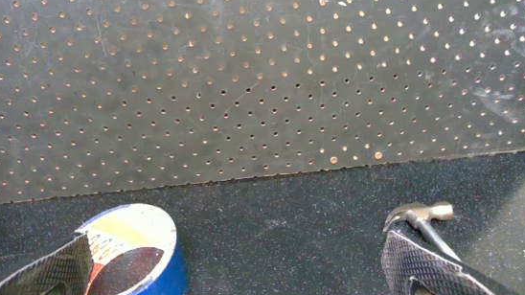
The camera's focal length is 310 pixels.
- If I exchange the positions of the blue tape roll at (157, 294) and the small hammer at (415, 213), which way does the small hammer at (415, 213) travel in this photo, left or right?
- Left.
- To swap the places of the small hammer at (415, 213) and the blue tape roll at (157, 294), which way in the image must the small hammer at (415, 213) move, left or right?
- Left.
